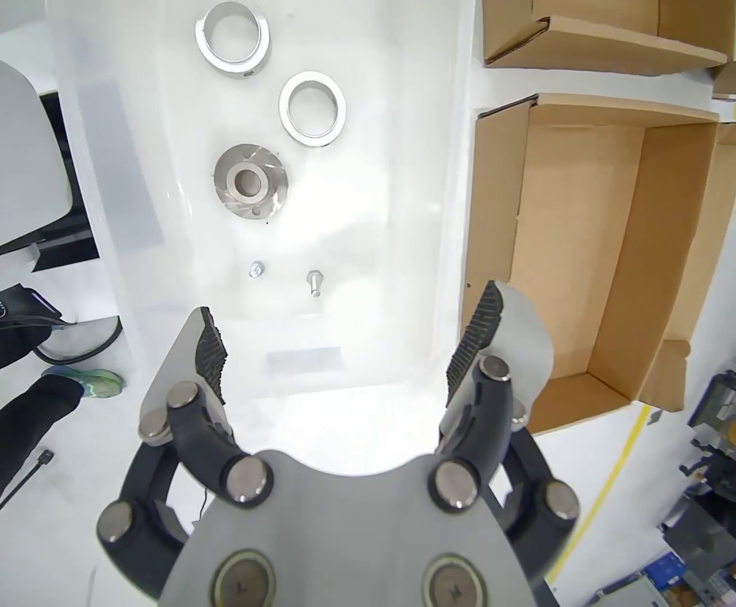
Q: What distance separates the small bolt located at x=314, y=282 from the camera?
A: ~24.9cm
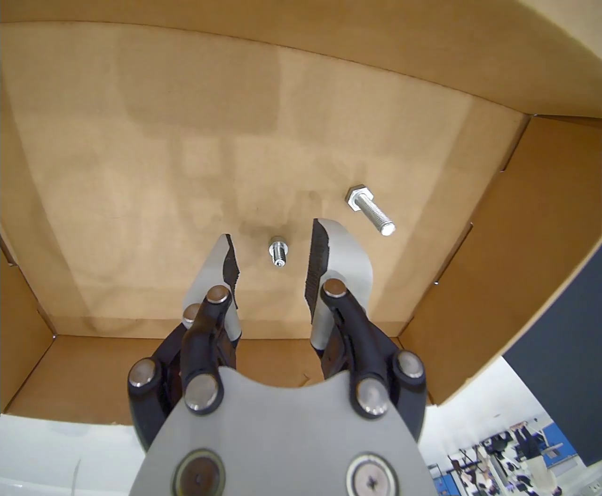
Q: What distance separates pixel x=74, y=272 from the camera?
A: ~14.5cm
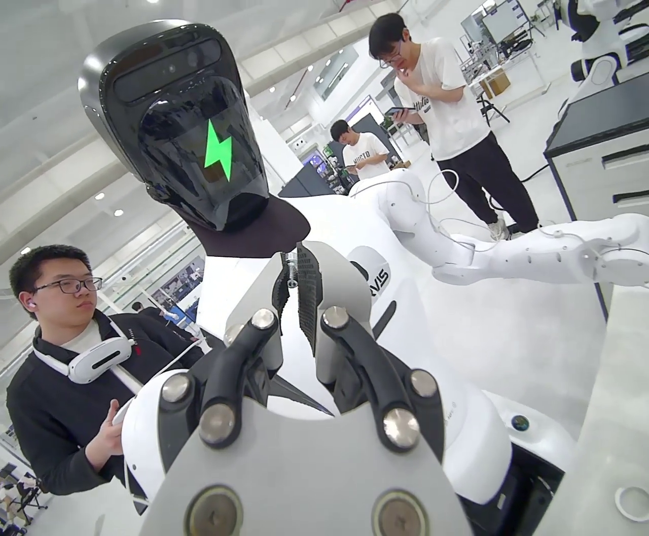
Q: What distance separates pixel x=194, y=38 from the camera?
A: ~20.7cm
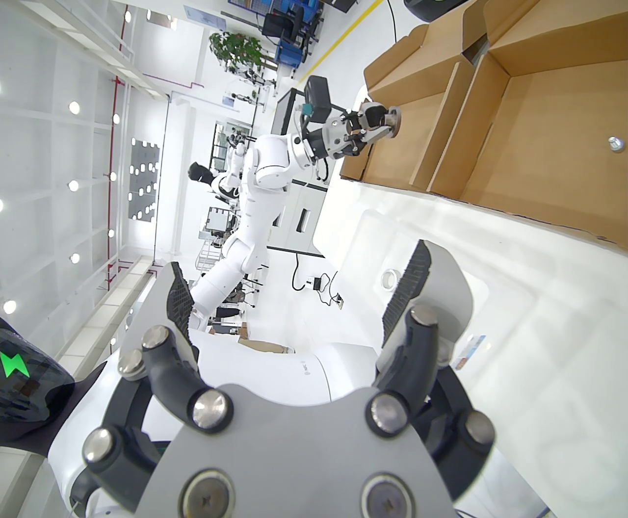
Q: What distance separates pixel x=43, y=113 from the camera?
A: ~320.9cm
